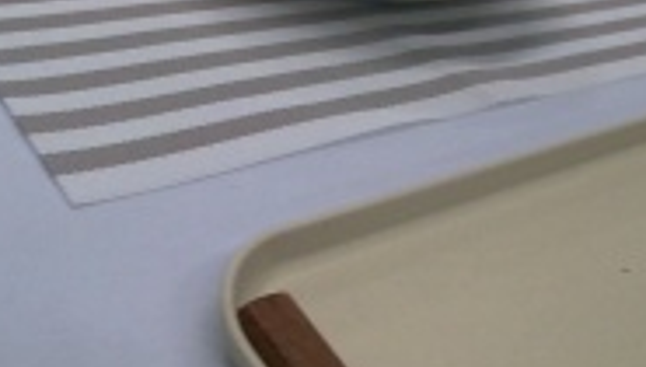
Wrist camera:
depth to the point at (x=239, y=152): 265 mm
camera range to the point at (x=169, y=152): 255 mm
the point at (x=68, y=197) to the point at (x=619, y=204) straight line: 198 mm
